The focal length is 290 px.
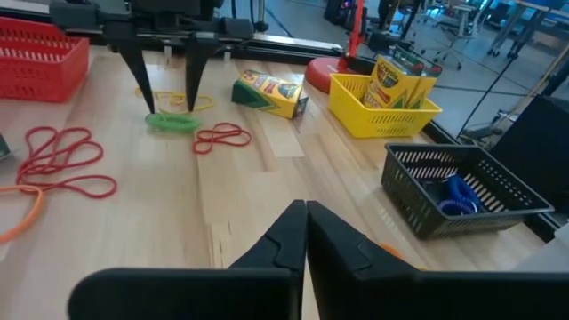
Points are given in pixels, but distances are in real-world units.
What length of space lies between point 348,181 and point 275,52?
0.38 m

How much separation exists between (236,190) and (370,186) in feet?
0.54

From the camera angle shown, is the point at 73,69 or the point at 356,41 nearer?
the point at 73,69

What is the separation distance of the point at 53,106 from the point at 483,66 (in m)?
5.58

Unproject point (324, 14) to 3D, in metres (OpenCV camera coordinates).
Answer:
(0.703, -2.498, 4.838)

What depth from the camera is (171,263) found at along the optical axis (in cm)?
22.4

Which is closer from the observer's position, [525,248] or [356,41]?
[525,248]

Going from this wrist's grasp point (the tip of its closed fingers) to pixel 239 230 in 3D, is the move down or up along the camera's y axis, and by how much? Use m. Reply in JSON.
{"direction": "down", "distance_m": 0.044}

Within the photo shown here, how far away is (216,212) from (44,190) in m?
0.15

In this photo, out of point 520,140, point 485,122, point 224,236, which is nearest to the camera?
point 224,236

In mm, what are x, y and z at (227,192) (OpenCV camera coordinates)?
(-57, 31, 295)

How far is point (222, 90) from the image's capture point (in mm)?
462

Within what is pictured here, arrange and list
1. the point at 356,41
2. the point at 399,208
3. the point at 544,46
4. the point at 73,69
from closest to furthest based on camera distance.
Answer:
the point at 399,208 → the point at 73,69 → the point at 356,41 → the point at 544,46

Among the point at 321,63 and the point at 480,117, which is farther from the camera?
the point at 480,117

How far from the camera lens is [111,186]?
0.881ft

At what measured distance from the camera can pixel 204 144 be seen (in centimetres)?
34.6

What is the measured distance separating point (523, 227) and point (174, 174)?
1.396 feet

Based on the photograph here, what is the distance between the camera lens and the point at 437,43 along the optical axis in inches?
178.00

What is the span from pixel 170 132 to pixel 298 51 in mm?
430

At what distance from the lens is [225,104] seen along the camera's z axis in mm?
429

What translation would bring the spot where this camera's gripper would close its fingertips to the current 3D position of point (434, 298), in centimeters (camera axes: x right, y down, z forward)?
(0.8, -0.2, -7.5)

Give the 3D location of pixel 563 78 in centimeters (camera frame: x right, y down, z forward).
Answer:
(217.9, -65.1, 221.7)

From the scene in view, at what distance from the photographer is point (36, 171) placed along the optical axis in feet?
0.85

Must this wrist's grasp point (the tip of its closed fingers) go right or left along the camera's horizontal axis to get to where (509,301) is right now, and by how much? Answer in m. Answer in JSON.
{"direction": "right", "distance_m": 0.017}

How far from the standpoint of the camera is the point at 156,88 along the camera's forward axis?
42.2cm

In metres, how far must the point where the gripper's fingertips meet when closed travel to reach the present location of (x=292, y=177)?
0.23

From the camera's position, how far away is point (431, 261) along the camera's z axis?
28.3cm
